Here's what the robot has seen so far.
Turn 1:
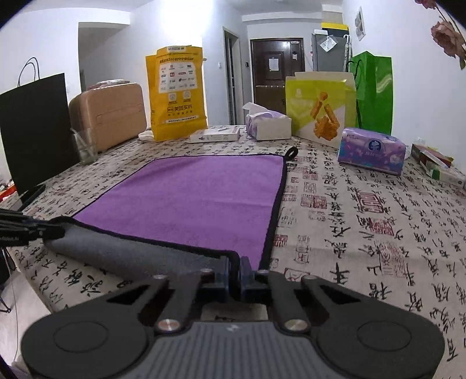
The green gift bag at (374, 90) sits 0.40 m from the camera.
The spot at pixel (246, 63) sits 3.92 m from the camera.
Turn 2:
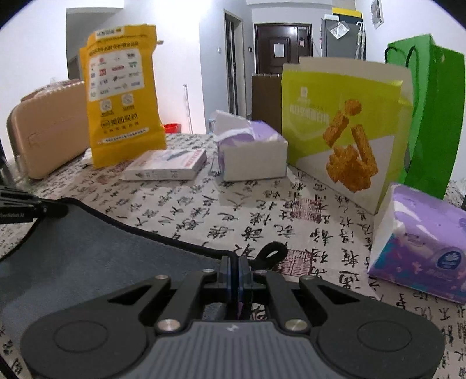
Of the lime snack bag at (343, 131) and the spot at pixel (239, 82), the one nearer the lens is the lime snack bag at (343, 131).
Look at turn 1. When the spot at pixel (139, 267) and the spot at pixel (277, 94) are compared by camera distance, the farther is the spot at pixel (277, 94).
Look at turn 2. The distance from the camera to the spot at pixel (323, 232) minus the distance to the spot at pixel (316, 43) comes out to -2.89 m.
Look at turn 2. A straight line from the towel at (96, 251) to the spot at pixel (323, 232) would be 0.25 m long.
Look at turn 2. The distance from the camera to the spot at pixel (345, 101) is 0.22 m.
